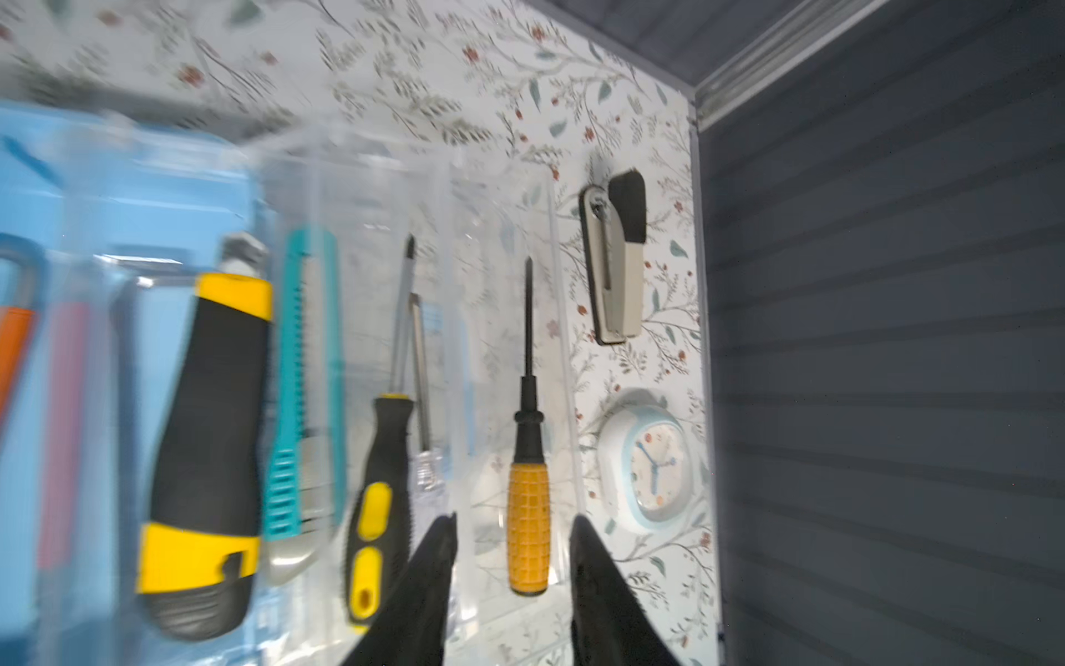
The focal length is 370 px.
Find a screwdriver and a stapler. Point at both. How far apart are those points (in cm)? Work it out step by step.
Screwdriver: at (527, 495), depth ≈ 18.4 cm
Stapler: at (615, 206), depth ≈ 35.2 cm
Offset in the image plane ≈ 20.4 cm
Depth offset = 35.2 − 18.4 = 16.8 cm
Straight-line distance = √(offset in the image plane² + depth offset²) = √(20.4² + 16.8²) = 26.4 cm
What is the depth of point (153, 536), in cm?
14.7
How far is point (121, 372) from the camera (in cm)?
21.4
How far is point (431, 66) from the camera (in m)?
0.34
